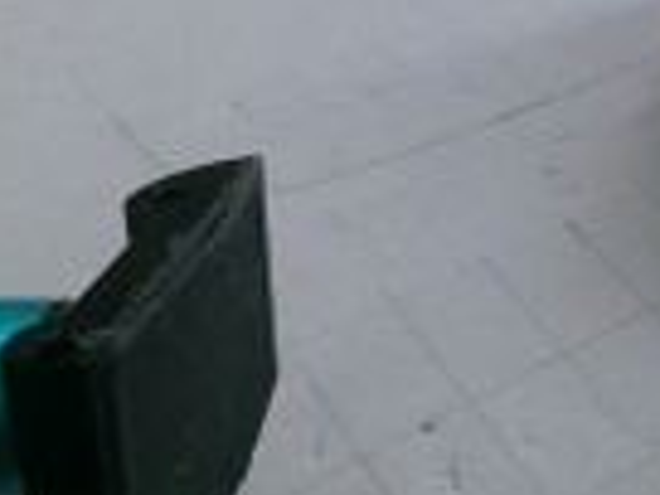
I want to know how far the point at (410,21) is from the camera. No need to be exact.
24 centimeters.

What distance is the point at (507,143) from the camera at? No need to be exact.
21 centimeters.

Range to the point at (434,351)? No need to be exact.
18 centimeters.

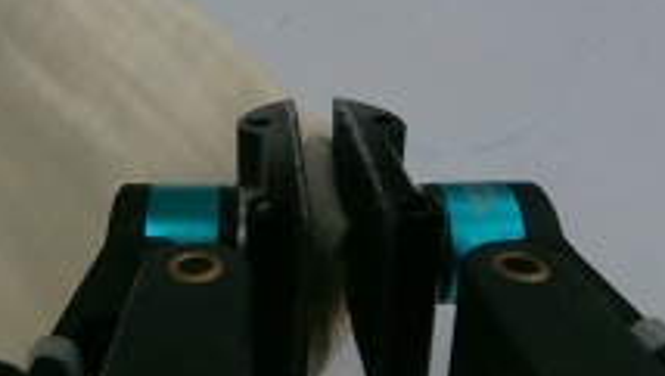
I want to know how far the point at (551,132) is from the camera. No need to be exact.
20 centimeters.

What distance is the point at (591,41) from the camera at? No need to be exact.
22 centimeters.

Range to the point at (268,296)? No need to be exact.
8 centimeters.

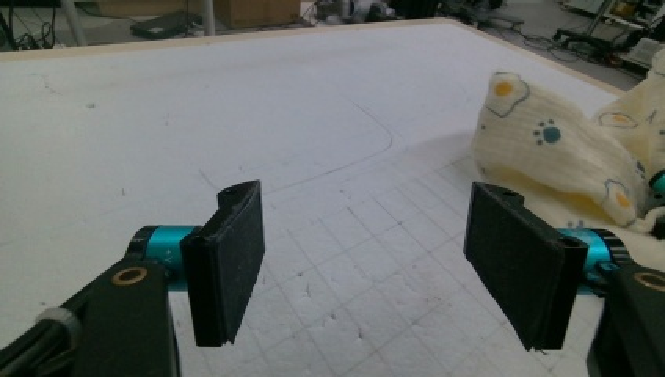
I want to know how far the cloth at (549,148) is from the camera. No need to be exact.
20 centimeters.

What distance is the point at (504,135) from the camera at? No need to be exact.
21 centimeters.

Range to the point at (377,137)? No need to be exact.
26 centimeters.

